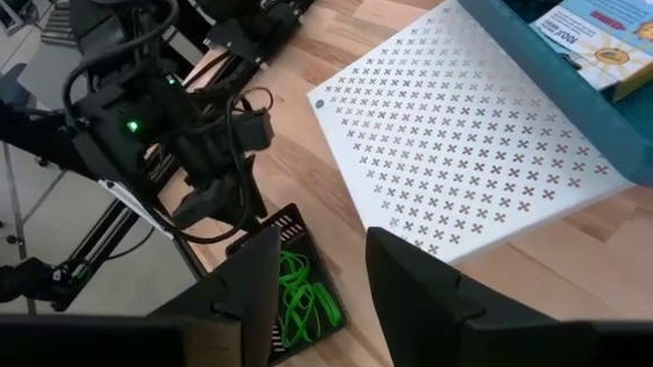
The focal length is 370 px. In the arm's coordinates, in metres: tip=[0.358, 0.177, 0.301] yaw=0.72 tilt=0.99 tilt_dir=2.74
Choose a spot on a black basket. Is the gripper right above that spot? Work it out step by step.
Black basket: at (296, 239)
Spot straight below the gripper: (455, 316)
Error right in the picture ≈ -0.197 m
Error up in the picture ≈ 0.125 m
Picture right, in the arm's axes = (cos(yaw), sin(yaw)) = (cos(0.72), sin(0.72)) = (0.752, 0.659)
Picture up, in the arm's axes = (-sin(yaw), cos(yaw)) = (-0.659, 0.752)
Move = error right · picture right + error up · picture up = -0.197 · (0.752, 0.659) + 0.125 · (-0.659, 0.752) = (-0.231, -0.036) m
Target = tip + move = (0.358, 0.177) + (-0.231, -0.036) = (0.127, 0.141) m
Length of the move = √((-0.231)² + (-0.036)²) = 0.234 m
Lined up (within 0.02 m)? 0.234 ≥ 0.02, so no
